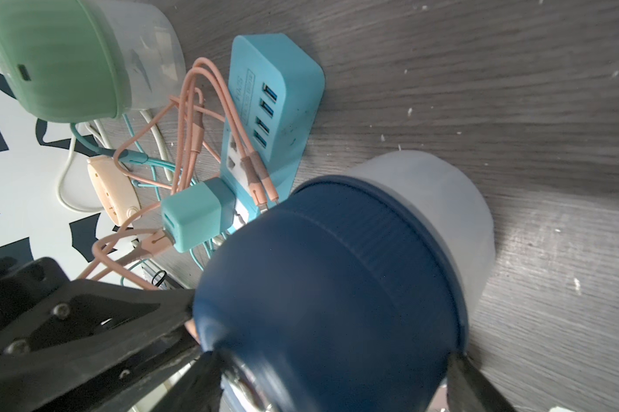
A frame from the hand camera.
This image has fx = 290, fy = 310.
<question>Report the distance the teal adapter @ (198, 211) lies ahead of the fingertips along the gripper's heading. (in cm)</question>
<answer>About 11.9 centimeters.</answer>
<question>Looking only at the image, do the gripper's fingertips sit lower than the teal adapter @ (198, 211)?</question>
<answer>Yes.</answer>
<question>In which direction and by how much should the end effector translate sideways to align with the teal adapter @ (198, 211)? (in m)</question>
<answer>Around 0.107 meters to the left.</answer>
